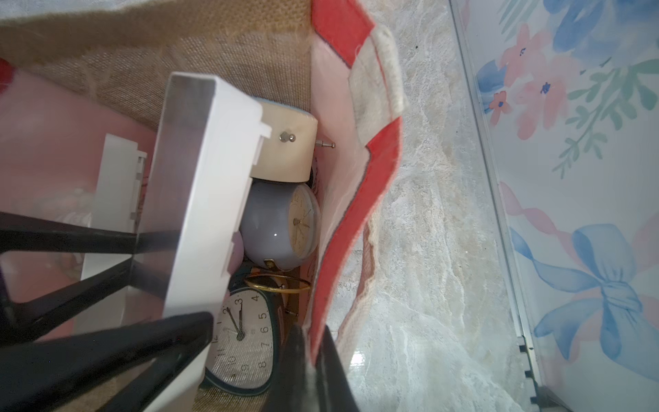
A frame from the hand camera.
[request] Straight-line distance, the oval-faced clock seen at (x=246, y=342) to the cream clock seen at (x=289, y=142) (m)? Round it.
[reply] Close to 0.17 meters.
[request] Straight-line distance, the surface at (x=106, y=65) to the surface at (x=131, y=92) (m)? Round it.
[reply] Close to 0.04 meters.
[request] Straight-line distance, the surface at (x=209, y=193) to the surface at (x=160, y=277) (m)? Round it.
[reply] Close to 0.04 meters.
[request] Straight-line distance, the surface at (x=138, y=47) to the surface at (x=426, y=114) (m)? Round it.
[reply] Close to 0.36 meters.
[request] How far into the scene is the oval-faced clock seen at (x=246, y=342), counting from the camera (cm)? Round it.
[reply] Close to 21 centimeters.
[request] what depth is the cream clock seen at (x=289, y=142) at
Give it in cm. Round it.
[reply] The depth is 17 centimeters.
